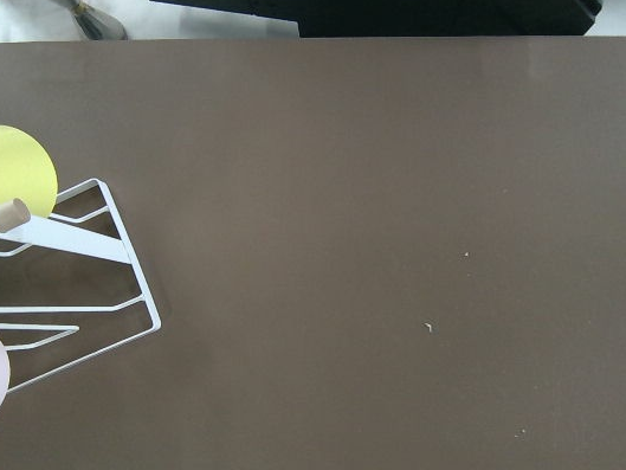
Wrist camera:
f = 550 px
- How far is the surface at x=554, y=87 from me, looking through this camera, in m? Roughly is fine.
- about 0.44 meters
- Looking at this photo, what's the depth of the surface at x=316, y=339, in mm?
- about 426 millimeters
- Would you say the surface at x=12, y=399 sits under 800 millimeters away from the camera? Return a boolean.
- true
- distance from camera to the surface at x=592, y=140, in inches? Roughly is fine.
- about 17 inches
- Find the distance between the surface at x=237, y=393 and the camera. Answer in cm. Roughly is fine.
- about 42 centimeters
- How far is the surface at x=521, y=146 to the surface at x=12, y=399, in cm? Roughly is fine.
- about 45 centimeters
